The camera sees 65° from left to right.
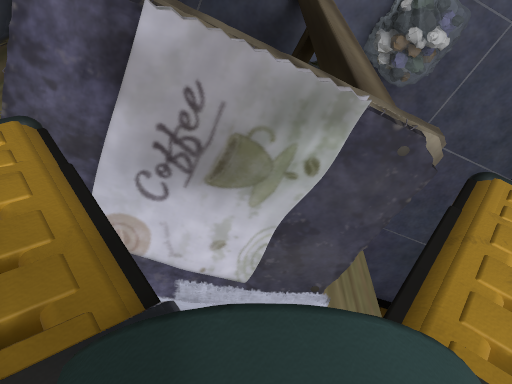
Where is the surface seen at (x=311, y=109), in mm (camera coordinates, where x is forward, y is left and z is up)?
(246, -34, 50)

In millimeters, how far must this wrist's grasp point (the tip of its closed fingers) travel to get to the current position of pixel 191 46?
136

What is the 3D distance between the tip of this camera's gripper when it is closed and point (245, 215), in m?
0.18

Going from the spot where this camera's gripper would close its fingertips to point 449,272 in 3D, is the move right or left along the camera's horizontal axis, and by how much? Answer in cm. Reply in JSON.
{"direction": "right", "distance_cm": 3.7}

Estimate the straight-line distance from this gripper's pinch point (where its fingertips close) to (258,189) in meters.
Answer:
0.17

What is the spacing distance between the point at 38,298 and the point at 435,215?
1.25 metres

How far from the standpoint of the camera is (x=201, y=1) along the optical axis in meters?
0.81

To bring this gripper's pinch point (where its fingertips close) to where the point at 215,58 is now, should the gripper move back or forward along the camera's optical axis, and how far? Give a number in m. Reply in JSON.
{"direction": "forward", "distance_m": 0.108}

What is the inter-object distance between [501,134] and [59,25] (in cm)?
106.7

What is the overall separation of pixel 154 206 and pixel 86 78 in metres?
0.10

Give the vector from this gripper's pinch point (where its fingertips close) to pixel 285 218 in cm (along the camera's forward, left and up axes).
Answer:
(19.0, -2.1, -2.1)

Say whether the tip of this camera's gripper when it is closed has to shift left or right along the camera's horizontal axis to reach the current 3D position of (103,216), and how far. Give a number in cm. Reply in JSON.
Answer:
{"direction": "left", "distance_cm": 3.1}

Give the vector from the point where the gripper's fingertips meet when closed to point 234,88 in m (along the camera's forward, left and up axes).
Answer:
(0.119, 0.014, 0.060)

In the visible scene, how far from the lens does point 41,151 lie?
0.09 m

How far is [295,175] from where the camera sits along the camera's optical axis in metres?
0.28

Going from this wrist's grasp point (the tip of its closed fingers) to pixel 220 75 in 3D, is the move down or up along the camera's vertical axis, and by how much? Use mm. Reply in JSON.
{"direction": "up", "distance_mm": 66}

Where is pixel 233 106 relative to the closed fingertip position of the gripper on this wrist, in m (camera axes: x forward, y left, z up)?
(0.126, 0.015, 0.051)

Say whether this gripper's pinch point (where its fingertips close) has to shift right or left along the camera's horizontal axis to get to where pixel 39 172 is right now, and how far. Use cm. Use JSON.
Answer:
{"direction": "left", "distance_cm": 4.6}

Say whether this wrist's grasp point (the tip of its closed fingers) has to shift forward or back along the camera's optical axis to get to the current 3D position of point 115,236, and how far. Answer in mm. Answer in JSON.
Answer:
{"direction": "back", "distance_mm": 41}

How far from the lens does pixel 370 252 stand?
4.180ft
